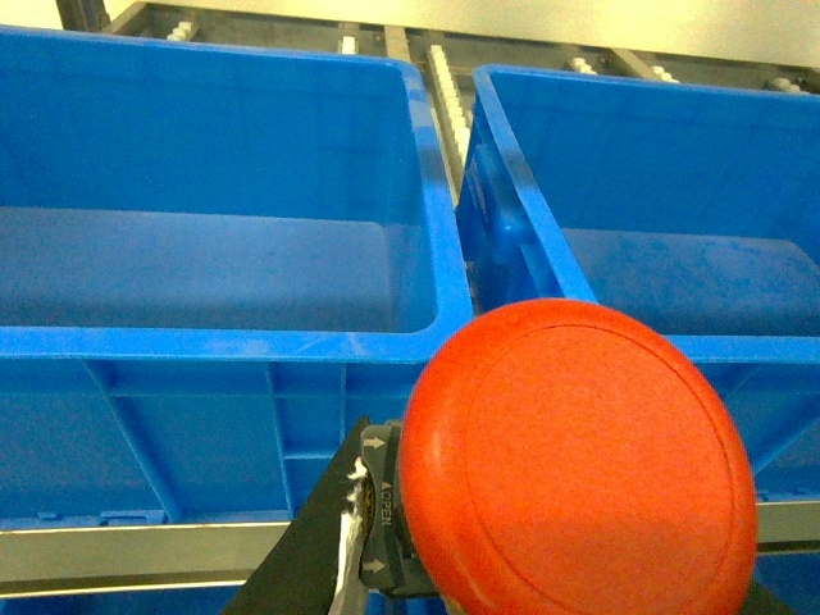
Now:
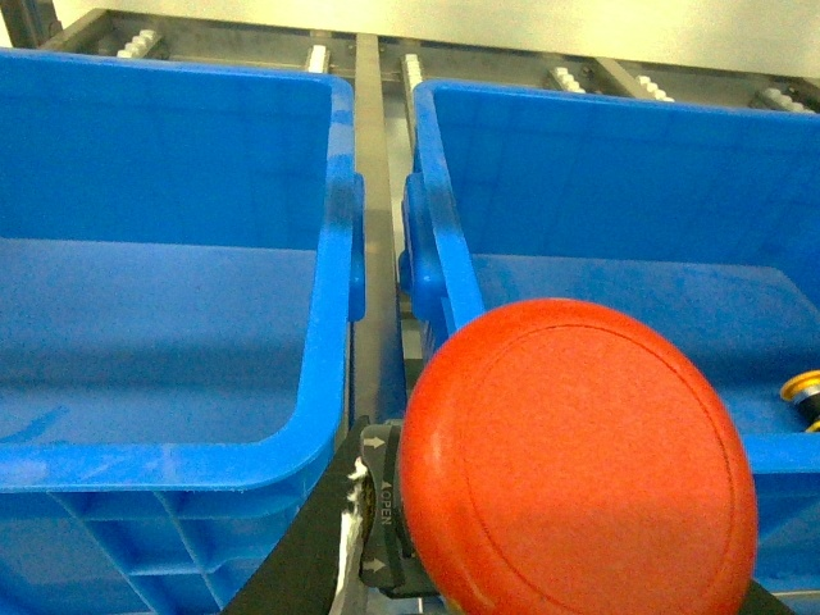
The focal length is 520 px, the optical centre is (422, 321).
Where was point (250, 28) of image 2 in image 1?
[282, 21]
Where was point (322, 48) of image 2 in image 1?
[351, 38]
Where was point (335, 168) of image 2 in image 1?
[420, 137]
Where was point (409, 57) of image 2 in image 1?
[434, 47]
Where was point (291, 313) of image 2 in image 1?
[357, 276]
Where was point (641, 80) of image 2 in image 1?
[655, 69]
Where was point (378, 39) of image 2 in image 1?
[405, 30]
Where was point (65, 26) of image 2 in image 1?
[113, 18]
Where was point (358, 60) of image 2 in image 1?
[388, 51]
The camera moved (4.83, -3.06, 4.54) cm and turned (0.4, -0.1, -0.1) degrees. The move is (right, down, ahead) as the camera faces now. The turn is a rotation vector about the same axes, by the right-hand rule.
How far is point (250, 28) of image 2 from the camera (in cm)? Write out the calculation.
Same point in image 1: (282, 21)
Lens distortion: small
With the camera's turn undone = (282, 21) rotated by (-0.4, 0.1, 0.1) degrees = (284, 26)
Shift in x = 284 - 250 = 34 px
Pixels from centre = 284 - 422 = -138 px
Depth = (focal length * move right - pixels from centre * move ahead) / shift = (520 * 4.83 - (-138) * 4.54) / 34 = (2511.6 - (-626.52)) / 34 = 3138.12 / 34 = 92.3 cm
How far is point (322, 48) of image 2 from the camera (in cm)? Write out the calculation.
Same point in image 1: (351, 38)
Lens distortion: small
With the camera's turn undone = (351, 38) rotated by (-0.4, 0.1, 0.1) degrees = (353, 43)
Shift in x = 353 - 322 = 31 px
Pixels from centre = 353 - 422 = -69 px
Depth = (focal length * move right - pixels from centre * move ahead) / shift = (520 * 4.83 - (-69) * 4.54) / 31 = (2511.6 - (-313.26)) / 31 = 2824.86 / 31 = 91.1 cm
